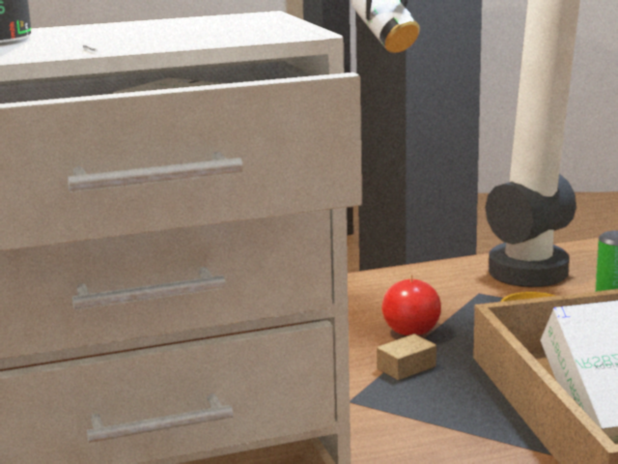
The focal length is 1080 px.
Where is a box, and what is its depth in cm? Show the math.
Pixel: (406, 357)
Edges: (376, 367), (436, 347)
Size in pixels = sqrt((436 - 376)^2 + (367 - 347)^2) = 63 px
True size ≈ 8.0 cm
Depth = focal length * true size / size in pixels = 1080 * 8.0 / 63 = 137.1 cm
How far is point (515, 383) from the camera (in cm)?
126.9
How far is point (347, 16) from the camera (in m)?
3.756
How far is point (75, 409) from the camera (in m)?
0.900
